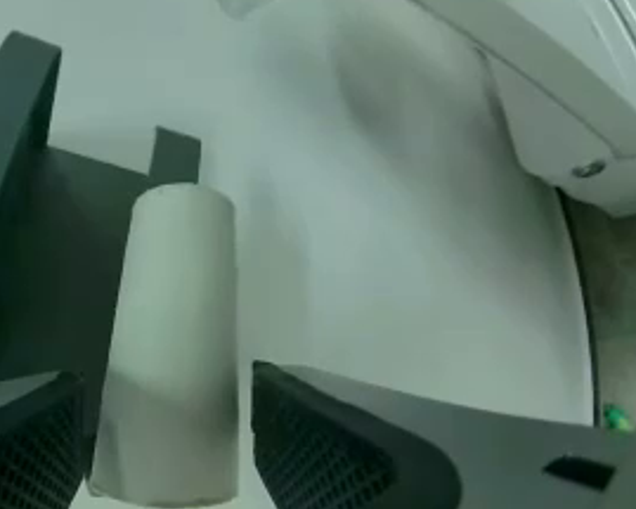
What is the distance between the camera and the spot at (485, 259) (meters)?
The depth is 0.404 m.
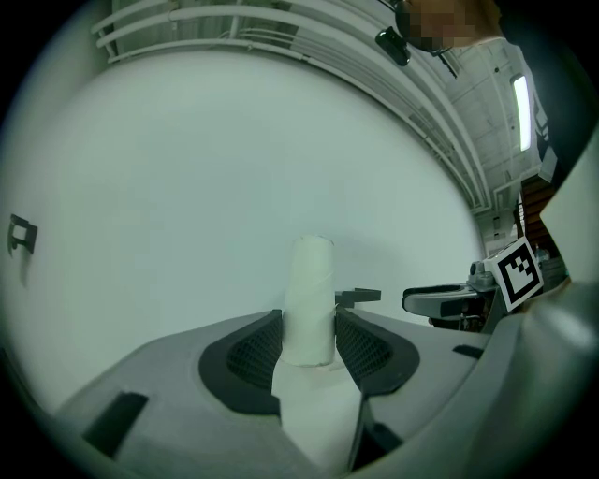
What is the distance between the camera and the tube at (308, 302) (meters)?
The depth is 0.097 m.
